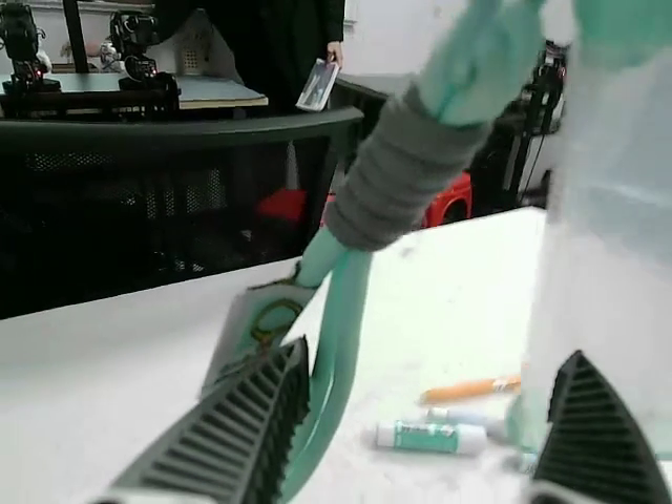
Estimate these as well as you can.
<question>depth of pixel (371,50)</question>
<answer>86.4 inches</answer>
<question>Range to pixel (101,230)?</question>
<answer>22.5 inches</answer>
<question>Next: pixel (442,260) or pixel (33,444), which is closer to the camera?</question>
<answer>Pixel (33,444)</answer>
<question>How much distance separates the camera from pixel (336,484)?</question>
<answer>13.0 inches</answer>
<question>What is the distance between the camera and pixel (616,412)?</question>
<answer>3.6 inches</answer>
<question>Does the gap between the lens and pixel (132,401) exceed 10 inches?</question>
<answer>Yes</answer>
